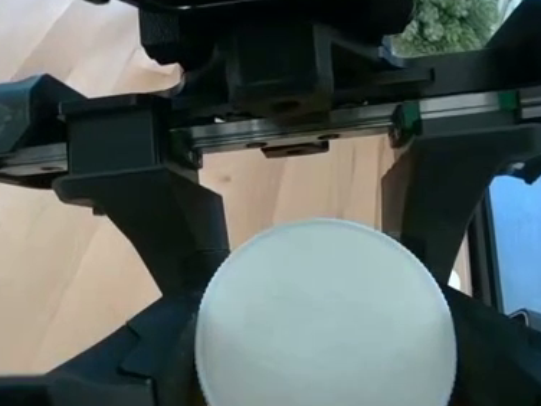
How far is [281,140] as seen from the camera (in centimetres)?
13.9

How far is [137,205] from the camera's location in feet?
0.407

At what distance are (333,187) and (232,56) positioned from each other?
360 mm

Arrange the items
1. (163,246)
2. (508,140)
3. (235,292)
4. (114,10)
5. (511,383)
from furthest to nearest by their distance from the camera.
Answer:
(114,10) → (163,246) → (508,140) → (235,292) → (511,383)

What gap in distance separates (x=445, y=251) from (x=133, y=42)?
498 mm

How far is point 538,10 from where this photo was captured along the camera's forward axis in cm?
9.6

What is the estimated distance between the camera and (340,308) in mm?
93

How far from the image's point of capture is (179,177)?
123 mm

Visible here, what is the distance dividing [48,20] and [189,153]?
0.498m

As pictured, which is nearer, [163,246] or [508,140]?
[508,140]

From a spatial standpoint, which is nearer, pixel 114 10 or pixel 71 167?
pixel 71 167

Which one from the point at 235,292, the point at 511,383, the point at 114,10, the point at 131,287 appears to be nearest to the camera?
the point at 511,383

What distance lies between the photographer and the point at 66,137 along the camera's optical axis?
12.2 centimetres

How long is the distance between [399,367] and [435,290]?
0.059 feet

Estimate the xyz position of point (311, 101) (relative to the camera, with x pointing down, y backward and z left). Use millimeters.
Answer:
(-24, -111, -10)

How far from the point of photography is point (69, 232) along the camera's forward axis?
38.0cm

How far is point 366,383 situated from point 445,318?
1.9 cm

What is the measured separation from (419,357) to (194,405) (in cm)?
4.5

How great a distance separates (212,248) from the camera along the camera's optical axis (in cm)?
14.0

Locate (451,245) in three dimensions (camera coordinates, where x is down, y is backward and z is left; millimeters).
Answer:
(12, -129, -50)

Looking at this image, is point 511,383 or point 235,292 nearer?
point 511,383

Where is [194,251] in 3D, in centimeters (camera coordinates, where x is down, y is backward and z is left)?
(1.4, -13.5, 2.2)

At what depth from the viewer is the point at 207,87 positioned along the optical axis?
0.124 m
